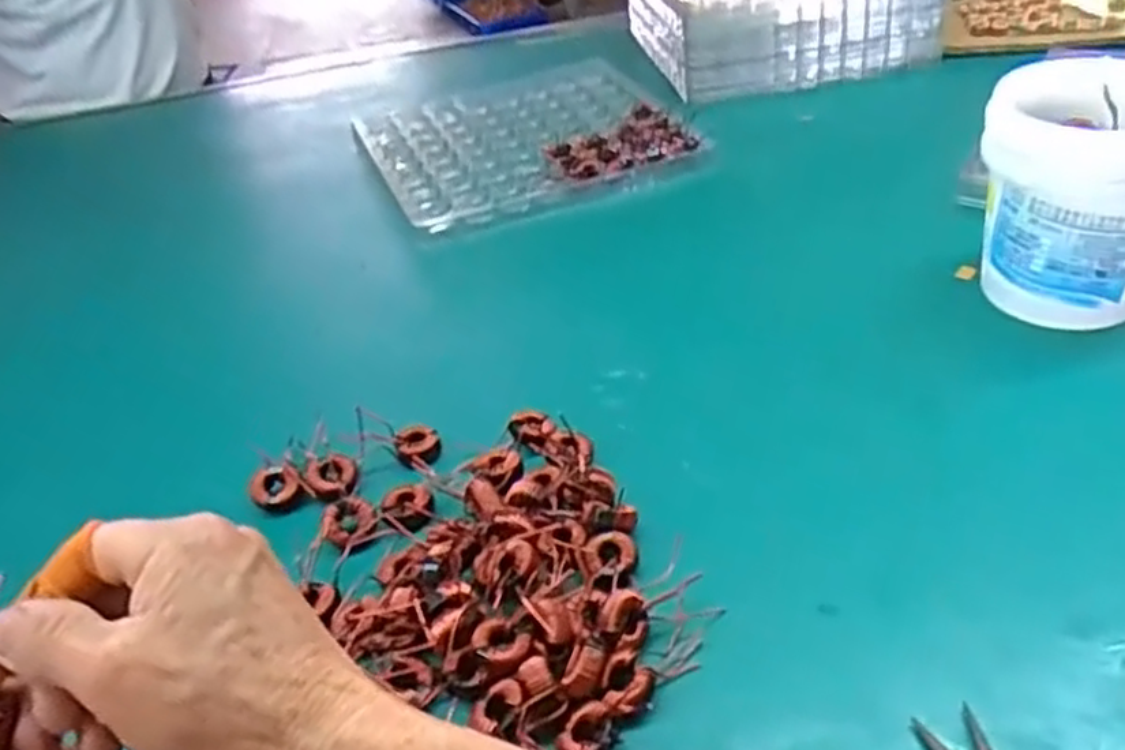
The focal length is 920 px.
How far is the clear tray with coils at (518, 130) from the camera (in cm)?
90.5
